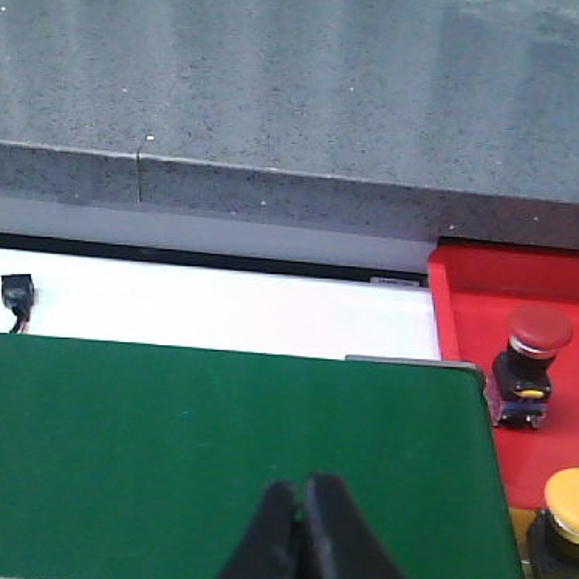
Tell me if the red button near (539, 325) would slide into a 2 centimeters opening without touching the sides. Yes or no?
no
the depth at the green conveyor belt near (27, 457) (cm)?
35.4
